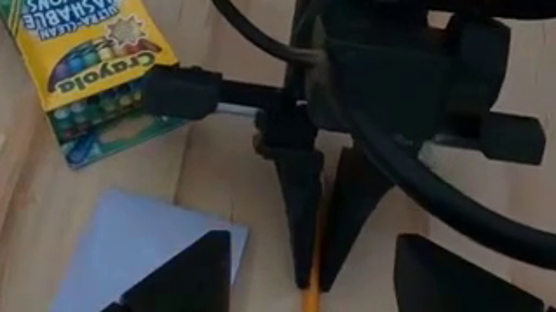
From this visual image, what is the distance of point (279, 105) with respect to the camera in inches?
9.91

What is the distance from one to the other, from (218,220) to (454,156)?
5.67 inches

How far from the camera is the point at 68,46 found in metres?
0.296

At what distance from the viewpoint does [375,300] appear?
0.291m

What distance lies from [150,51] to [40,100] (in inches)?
2.40

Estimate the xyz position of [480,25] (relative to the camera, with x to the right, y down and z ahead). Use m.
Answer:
(0.069, -0.044, 0.193)

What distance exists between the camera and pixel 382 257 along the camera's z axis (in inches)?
11.87

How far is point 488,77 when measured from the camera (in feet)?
0.642

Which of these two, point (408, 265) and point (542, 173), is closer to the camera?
point (408, 265)

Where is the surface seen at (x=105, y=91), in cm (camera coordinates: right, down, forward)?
(-8.7, -3.2, 28.4)

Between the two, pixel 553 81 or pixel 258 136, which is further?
pixel 553 81

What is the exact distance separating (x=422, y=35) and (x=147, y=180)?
164 mm

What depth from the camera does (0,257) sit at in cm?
27.0

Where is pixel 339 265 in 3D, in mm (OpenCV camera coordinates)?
(30, 54, 276)

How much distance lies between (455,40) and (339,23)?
4.1cm

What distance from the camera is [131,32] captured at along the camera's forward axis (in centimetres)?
30.6

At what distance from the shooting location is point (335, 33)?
19.5 centimetres

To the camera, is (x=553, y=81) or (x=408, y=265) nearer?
(x=408, y=265)

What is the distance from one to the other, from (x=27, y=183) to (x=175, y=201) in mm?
76

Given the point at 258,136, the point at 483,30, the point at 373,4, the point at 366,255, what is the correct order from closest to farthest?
the point at 483,30
the point at 373,4
the point at 258,136
the point at 366,255

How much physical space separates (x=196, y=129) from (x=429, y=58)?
15.8cm

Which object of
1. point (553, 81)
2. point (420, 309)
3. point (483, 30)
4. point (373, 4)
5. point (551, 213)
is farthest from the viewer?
point (553, 81)

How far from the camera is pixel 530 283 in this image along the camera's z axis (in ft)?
1.010
